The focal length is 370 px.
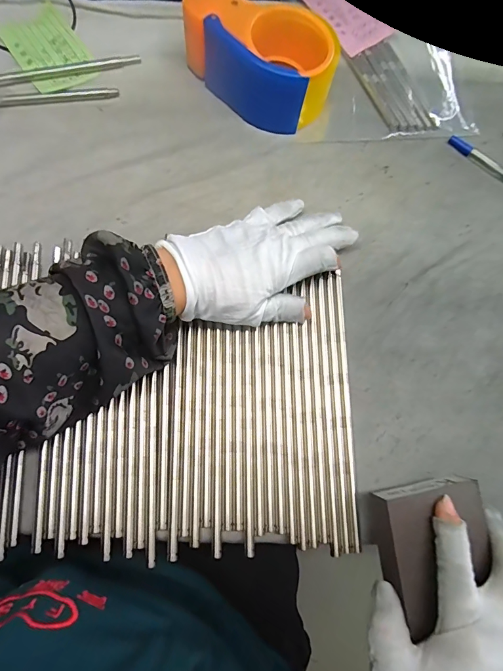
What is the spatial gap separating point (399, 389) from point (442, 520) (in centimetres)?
10.7

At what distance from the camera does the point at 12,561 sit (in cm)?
24.8

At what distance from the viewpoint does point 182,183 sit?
35.5cm

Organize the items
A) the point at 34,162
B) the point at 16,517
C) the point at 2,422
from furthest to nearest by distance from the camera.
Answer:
the point at 34,162 → the point at 16,517 → the point at 2,422

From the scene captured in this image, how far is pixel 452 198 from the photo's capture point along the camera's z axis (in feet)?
1.196

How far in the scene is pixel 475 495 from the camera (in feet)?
0.802

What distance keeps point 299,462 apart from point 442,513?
9.9 cm

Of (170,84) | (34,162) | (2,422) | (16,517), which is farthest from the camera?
(170,84)

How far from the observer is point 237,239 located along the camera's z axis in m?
0.291

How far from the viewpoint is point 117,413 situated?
11.14 inches

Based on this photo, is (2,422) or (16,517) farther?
(16,517)

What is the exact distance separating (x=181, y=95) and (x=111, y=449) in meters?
0.347

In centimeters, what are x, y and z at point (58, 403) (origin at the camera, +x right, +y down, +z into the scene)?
(-12.7, 4.5, 23.7)

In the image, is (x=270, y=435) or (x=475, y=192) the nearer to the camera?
(x=270, y=435)

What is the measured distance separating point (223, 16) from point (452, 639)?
1.586ft

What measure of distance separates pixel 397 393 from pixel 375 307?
76 mm

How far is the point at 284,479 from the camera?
0.274 m

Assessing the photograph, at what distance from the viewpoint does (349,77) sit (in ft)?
1.303

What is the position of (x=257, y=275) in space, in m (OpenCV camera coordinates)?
(0.004, -0.044, 0.279)

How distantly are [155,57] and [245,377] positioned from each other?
0.354 m

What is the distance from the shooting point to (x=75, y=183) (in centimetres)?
34.8

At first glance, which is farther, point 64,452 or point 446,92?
point 446,92

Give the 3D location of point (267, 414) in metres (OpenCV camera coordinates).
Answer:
(0.012, 0.063, 0.289)
